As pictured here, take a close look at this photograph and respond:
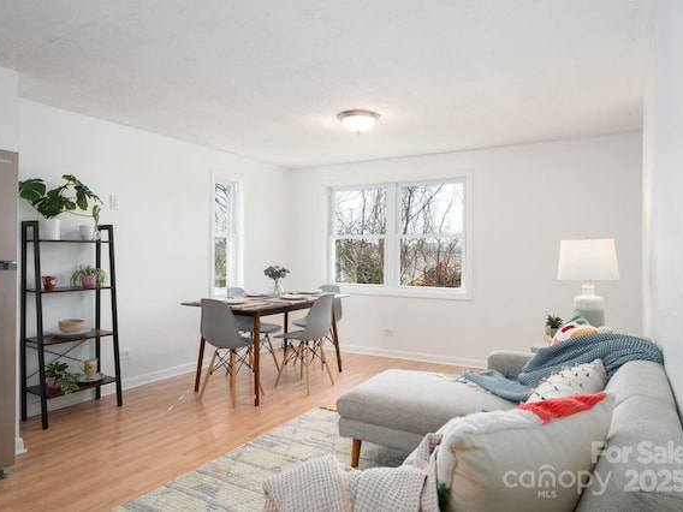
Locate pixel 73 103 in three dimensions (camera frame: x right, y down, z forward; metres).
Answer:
(-2.11, -1.20, 3.80)

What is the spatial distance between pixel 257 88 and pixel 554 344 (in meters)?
2.55

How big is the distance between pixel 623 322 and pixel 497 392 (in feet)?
9.34

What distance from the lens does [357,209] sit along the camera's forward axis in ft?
21.0

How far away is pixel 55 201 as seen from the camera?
362 centimetres

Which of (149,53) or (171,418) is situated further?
(171,418)

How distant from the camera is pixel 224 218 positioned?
229 inches

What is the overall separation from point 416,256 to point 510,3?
154 inches

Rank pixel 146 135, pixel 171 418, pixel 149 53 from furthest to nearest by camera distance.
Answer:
pixel 146 135, pixel 171 418, pixel 149 53

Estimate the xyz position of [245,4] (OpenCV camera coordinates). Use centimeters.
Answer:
(-45, -118, 228)

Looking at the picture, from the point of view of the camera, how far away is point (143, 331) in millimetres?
4615

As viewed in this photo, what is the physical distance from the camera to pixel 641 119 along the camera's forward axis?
167 inches

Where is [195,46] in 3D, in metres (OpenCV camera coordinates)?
(-0.83, -1.19, 2.73)

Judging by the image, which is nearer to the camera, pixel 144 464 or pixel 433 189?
pixel 144 464

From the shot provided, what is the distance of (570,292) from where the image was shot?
195 inches

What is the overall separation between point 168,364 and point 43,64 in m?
2.98

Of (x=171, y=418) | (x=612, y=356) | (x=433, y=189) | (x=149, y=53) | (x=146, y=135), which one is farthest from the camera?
(x=433, y=189)

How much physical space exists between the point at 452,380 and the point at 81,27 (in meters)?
2.80

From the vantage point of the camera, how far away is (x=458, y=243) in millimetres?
5708

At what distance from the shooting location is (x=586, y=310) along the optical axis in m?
3.53

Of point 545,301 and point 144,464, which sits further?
point 545,301

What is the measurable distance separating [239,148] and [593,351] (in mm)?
4192

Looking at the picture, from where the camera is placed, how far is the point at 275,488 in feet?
4.05
